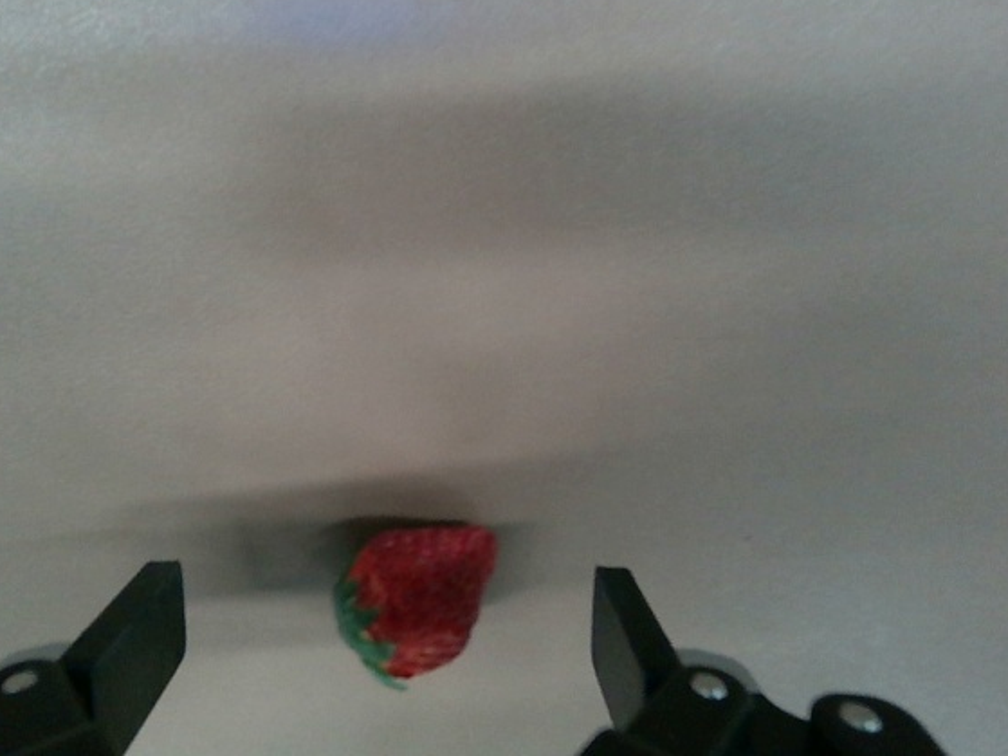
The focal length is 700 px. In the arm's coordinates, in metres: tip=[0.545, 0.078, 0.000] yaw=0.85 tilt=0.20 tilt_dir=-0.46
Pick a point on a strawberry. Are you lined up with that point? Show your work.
Strawberry: at (410, 592)
Where the gripper would land: (395, 579)
Gap right in the image: about 0.003 m
Gap up in the image: about 0.007 m
Image right, in the arm's axes = (cos(yaw), sin(yaw)) = (cos(0.85), sin(0.85)) = (0.660, 0.751)
Image up, in the arm's axes = (-sin(yaw), cos(yaw)) = (-0.751, 0.660)
Move = gap right * image right + gap up * image up = 0.003 * (0.660, 0.751) + 0.007 * (-0.751, 0.660) = (-0.003, 0.007) m
Target = tip + move = (0.545, 0.078) + (-0.003, 0.007) = (0.542, 0.085) m
Distance to move = sqrt((-0.003)^2 + 0.007^2) = 0.008 m
Lined up (within 0.02 m)? 0.008 < 0.02, so yes
